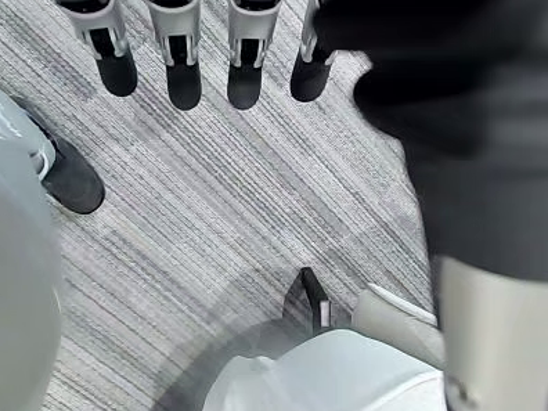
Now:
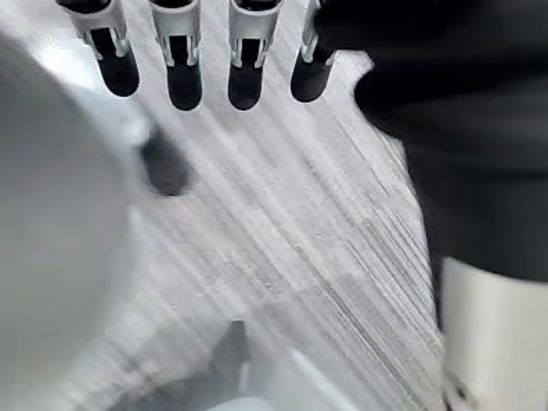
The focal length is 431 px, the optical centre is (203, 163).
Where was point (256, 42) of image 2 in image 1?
on the gripper
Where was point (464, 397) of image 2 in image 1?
on the gripper
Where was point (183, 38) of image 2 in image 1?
on the gripper
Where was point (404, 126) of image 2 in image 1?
on the gripper
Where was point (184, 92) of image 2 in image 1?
on the gripper
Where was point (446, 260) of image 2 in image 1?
on the gripper
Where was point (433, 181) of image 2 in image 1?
on the gripper
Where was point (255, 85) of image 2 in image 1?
on the gripper
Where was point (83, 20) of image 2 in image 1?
on the gripper
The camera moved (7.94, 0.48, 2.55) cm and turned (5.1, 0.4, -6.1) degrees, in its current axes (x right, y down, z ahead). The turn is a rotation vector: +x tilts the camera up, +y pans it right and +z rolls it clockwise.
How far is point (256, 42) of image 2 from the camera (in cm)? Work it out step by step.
Match in image 1: it moves with the camera, so can't triangulate
Depth by eye ≈ 15.7 cm
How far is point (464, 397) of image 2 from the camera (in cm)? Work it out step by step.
Match in image 1: it moves with the camera, so can't triangulate
Depth by eye ≈ 7.6 cm
